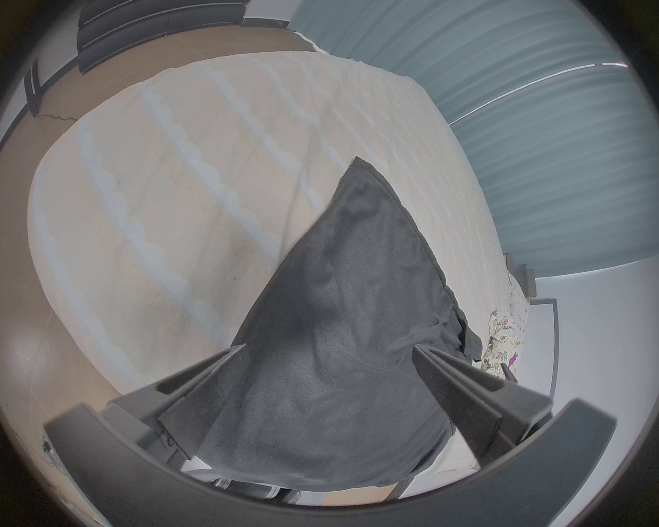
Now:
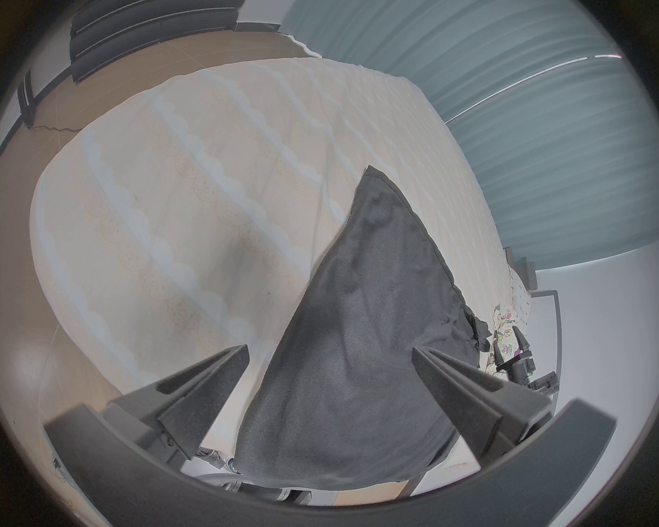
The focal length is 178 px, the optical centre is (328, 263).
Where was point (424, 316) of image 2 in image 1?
[409, 315]
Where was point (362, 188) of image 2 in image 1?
[346, 178]
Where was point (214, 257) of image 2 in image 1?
[183, 239]
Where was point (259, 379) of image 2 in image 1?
hidden
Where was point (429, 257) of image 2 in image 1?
[419, 254]
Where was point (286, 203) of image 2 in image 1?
[260, 189]
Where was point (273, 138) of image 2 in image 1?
[255, 126]
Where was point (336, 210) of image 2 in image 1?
[315, 199]
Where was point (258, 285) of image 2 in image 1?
[224, 269]
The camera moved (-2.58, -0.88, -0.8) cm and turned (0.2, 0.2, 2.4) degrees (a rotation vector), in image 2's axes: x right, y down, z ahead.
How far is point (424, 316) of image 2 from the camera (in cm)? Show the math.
In image 1: (409, 315)
Lens distortion: too large to triangulate
Depth ~ 23.4 cm
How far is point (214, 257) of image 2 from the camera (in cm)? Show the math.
In image 1: (183, 239)
Lens distortion: too large to triangulate
Depth ~ 11.9 cm
